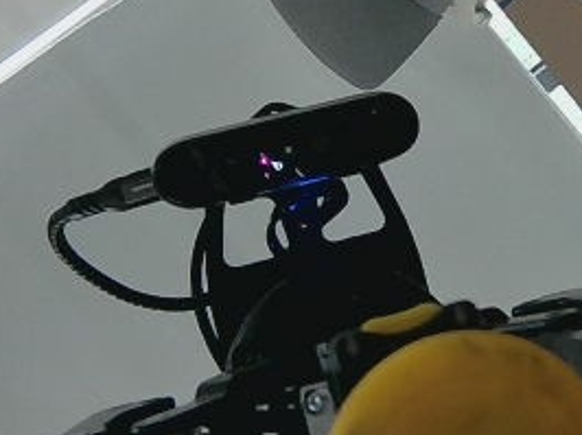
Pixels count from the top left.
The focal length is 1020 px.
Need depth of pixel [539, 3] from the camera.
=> ~129.4 centimeters
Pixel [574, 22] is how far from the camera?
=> ~124.6 centimeters
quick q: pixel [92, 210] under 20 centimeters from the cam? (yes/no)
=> no
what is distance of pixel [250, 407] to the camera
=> ~25.0 centimeters
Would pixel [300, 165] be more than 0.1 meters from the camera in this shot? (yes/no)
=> yes
